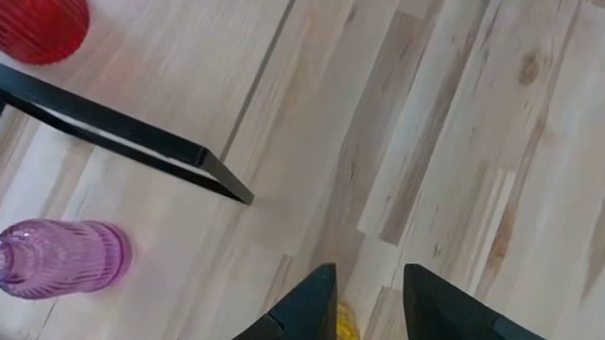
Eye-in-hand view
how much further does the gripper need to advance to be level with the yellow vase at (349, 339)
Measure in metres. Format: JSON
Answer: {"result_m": 0.14}
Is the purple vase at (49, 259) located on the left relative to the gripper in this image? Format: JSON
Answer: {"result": true}
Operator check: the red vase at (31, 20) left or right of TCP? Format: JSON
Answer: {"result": "left"}
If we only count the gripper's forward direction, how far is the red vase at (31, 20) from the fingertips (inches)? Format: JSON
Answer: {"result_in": 5}
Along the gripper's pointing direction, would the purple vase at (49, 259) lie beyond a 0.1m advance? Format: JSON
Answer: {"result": true}
